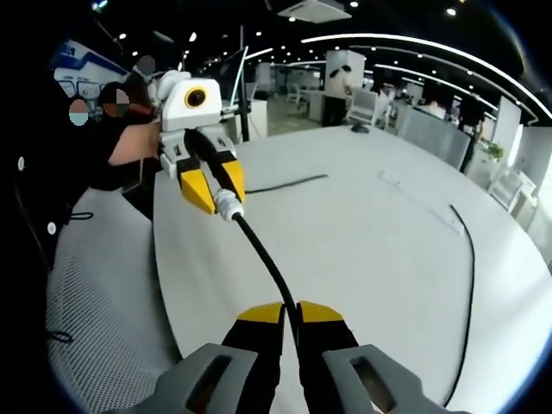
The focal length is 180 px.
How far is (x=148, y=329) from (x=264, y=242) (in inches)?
9.21

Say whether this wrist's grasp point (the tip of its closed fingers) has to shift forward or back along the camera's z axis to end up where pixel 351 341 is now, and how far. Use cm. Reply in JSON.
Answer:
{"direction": "back", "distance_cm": 6.5}

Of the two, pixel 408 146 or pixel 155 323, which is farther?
pixel 408 146

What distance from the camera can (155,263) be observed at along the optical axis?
270 mm

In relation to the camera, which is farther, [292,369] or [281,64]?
[281,64]

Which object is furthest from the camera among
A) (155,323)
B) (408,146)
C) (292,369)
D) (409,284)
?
(408,146)

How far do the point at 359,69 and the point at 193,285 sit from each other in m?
6.163

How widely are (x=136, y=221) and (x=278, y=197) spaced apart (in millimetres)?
317

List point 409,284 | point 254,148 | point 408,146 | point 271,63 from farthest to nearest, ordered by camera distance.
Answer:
1. point 271,63
2. point 408,146
3. point 254,148
4. point 409,284

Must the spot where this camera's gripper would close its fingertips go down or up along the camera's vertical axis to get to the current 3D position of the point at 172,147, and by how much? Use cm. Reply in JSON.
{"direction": "up", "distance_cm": 13.7}

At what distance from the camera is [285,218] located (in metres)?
0.338

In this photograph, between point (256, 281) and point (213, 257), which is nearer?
point (256, 281)

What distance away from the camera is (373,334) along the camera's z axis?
0.173 m

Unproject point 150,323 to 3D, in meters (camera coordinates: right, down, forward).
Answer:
(-0.190, 0.155, 0.174)

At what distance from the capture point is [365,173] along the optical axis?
476 millimetres

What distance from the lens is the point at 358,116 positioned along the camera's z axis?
93.30 inches

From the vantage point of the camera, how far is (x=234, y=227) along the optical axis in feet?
1.053

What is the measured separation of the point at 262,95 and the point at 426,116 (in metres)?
4.684

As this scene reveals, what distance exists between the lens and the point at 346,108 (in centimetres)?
290.7

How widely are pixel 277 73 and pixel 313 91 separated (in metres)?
1.448

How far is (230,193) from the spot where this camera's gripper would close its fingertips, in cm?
10.3

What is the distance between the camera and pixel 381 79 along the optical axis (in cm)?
224.3

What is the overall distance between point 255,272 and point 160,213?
276mm

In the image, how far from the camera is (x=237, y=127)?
5.797ft

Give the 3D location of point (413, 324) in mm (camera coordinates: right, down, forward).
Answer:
(181, 154, 171)

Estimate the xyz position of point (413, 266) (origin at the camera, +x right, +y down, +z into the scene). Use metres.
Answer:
(0.221, 0.088, 0.245)

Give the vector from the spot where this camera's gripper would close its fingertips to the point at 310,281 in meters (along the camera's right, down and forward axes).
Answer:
(0.034, 0.032, 0.115)
